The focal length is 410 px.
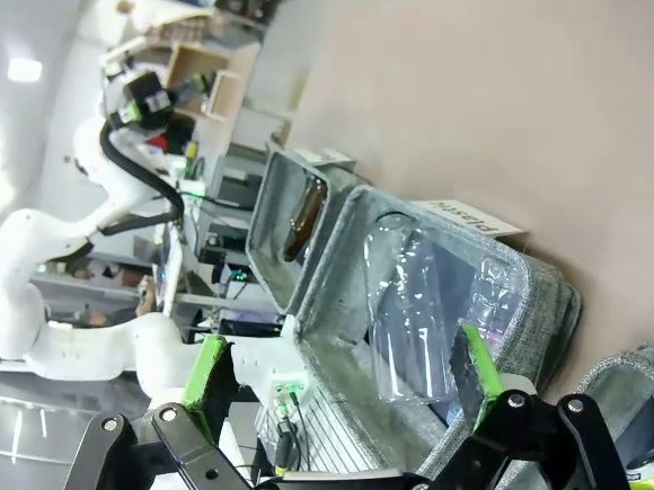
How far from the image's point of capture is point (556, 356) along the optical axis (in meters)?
0.30

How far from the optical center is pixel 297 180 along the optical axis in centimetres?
79.3

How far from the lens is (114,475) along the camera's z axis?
77 millimetres

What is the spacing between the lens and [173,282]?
2100mm

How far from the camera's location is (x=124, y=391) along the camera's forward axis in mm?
2950

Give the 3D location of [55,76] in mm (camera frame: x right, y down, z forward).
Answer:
(-3089, -1924, 3672)

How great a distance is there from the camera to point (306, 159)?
66.3 cm

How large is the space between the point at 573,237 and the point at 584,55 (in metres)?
0.19

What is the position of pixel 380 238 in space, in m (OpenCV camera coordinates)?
(0.069, -0.009, 0.524)

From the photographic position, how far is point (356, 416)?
39.8 centimetres

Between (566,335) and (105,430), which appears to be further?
(566,335)

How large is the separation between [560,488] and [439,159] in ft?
1.50

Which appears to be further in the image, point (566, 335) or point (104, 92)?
point (104, 92)

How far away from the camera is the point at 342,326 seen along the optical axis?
54.4cm

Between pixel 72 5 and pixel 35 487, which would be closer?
pixel 35 487

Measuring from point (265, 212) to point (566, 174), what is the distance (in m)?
0.61

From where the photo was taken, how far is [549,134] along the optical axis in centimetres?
35.8

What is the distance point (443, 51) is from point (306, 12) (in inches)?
137.19

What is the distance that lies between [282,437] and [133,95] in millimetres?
799

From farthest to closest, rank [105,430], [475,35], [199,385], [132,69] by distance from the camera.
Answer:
[132,69] → [475,35] → [199,385] → [105,430]

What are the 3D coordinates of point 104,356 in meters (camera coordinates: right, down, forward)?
(-0.439, 0.220, 0.707)

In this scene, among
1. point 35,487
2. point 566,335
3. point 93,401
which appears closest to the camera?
point 566,335

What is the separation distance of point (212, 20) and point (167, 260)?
10.650ft
